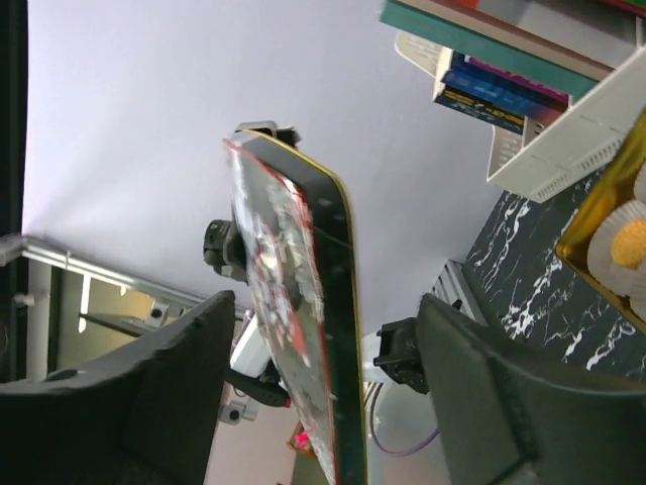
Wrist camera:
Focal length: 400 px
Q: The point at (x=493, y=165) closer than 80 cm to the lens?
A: yes
